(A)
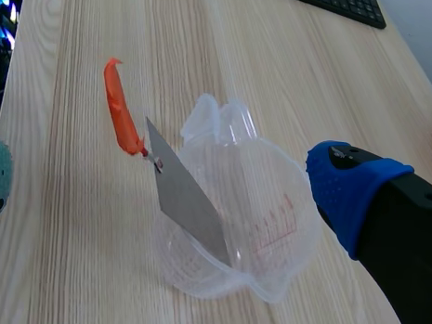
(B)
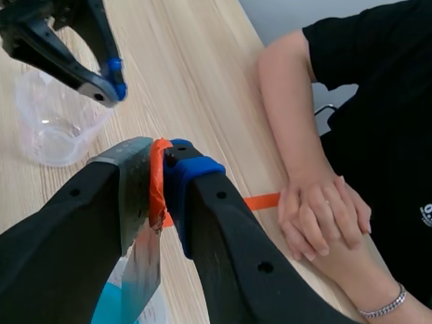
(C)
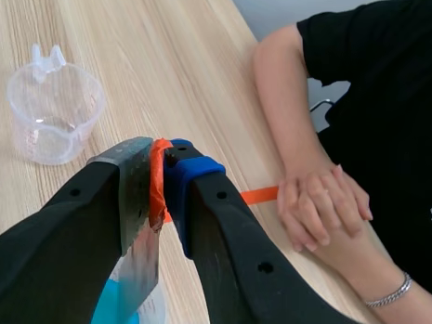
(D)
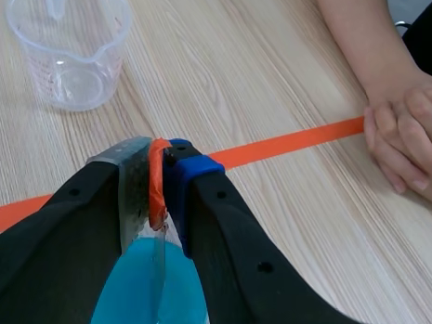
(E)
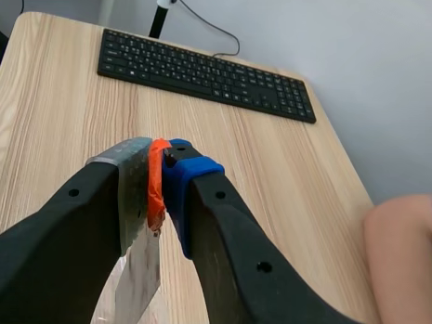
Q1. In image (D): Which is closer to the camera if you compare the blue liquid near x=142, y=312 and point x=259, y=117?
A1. The blue liquid near x=142, y=312.

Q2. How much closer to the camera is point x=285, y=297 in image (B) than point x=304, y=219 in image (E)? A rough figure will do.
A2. 48 cm.

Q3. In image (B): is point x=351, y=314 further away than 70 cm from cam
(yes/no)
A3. No.

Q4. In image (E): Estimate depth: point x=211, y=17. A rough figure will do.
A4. ~86 cm.

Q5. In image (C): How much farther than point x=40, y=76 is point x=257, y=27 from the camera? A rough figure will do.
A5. ~55 cm.

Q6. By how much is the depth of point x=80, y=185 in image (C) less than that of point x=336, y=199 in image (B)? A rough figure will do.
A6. 38 cm.

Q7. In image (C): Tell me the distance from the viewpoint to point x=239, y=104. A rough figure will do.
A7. ~61 cm.

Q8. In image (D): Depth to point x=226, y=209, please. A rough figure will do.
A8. ~8 cm.

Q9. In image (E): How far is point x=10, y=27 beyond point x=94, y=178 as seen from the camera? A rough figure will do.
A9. ~95 cm.

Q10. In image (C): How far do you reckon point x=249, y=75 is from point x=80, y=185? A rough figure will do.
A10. ~61 cm.

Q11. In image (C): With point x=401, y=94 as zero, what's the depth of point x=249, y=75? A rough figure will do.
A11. ~10 cm.

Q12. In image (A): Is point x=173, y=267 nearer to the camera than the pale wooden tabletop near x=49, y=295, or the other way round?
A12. The pale wooden tabletop near x=49, y=295.

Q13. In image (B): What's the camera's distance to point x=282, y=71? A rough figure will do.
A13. ~62 cm.

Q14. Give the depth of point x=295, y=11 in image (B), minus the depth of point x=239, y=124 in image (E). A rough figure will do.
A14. 24 cm.

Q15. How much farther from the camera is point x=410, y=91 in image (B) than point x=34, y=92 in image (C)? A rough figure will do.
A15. 17 cm.

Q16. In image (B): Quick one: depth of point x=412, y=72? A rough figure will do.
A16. ~55 cm.

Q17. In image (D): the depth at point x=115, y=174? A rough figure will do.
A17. ~10 cm.

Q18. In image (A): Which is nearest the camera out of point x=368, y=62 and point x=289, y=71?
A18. Point x=289, y=71.

